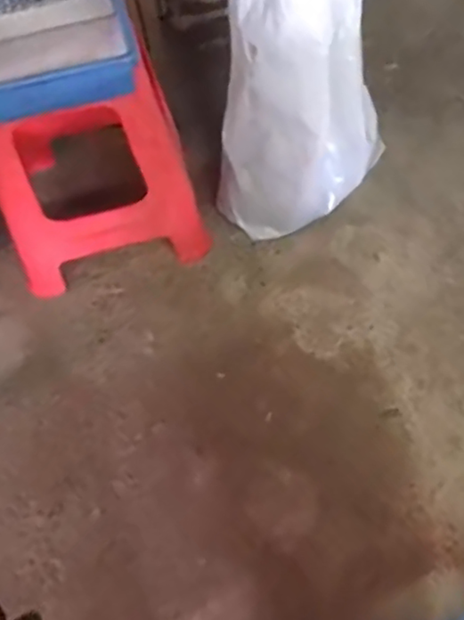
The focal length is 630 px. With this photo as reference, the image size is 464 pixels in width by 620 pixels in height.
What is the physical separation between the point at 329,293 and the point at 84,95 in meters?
0.633

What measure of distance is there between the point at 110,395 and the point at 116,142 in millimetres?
701

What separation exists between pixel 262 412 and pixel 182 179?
458 millimetres

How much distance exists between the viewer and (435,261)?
1.309m

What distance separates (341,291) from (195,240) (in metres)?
0.321

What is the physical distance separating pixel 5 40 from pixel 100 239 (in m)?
0.408

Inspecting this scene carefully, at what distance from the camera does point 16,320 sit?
1.330 metres

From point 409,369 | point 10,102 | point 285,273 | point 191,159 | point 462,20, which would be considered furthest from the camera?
point 462,20

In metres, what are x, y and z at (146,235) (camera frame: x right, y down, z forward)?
(-0.170, -0.160, 1.292)

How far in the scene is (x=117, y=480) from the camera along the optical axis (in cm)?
113.1

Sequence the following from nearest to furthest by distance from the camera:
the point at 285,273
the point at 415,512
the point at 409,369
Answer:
the point at 415,512, the point at 409,369, the point at 285,273

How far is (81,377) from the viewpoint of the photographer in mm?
1240

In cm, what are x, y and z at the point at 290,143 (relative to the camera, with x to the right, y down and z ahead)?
(11.8, -33.4, 120.4)

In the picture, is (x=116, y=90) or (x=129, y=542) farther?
(x=129, y=542)

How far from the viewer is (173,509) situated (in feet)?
3.606

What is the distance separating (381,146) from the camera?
144.9 cm

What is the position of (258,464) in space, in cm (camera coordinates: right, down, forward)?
(5.0, 24.8, 111.6)

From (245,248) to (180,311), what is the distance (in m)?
0.197

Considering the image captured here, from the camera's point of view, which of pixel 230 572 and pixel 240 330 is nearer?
pixel 230 572

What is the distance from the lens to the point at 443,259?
4.300 ft

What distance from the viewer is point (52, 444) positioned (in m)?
1.181

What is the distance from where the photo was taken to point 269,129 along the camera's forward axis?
1205 mm

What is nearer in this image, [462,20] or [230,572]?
[230,572]
